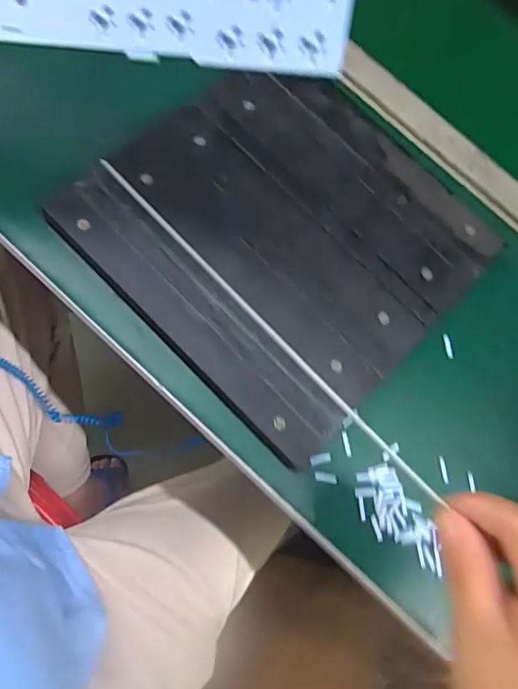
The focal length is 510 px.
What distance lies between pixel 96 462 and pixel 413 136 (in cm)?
72.1

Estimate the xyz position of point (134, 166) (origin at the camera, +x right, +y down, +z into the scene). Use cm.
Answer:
(-9.1, -12.4, 36.8)

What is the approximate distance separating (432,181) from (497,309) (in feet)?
0.378

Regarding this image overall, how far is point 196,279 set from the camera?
352 mm

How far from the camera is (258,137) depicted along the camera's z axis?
0.403m

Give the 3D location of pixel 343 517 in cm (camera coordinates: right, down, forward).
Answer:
(6.9, 14.9, 42.4)

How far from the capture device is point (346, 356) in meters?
0.356

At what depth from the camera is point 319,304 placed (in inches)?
14.41

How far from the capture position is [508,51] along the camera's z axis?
1.890 feet

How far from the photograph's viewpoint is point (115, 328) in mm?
356

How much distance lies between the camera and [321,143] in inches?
16.21

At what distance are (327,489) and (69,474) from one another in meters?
0.411

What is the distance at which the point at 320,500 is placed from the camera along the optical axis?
0.426 m

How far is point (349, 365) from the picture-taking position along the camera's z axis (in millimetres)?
355

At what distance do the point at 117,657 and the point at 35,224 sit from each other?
0.357 metres

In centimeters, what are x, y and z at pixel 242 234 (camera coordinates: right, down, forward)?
(-1.4, -7.5, 37.0)
